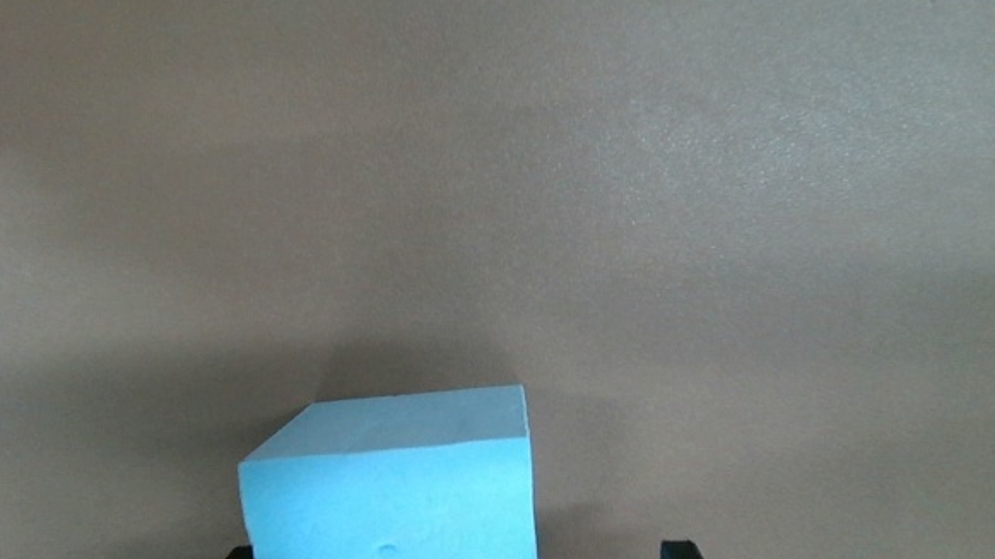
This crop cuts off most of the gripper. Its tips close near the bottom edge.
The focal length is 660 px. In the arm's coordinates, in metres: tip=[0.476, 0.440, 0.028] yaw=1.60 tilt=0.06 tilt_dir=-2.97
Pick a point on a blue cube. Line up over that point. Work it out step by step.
Blue cube: at (395, 558)
Where the gripper would land: (466, 554)
Offset right in the picture: about -0.012 m
Offset up in the picture: about 0.012 m
Picture right, in the arm's axes = (cos(yaw), sin(yaw)) = (cos(1.60), sin(1.60)) = (-0.029, 1.000)
Picture up, in the arm's axes = (-sin(yaw), cos(yaw)) = (-1.000, -0.029)
Move = offset right * picture right + offset up * picture up = -0.012 * (-0.029, 1.000) + 0.012 * (-1.000, -0.029) = (-0.012, -0.012) m
Goal = tip + move = (0.476, 0.440) + (-0.012, -0.012) = (0.464, 0.428) m
Length of the move = sqrt((-0.012)^2 + (-0.012)^2) = 0.017 m
Lined up before moving (within 0.02 m)? 0.017 < 0.02, so yes
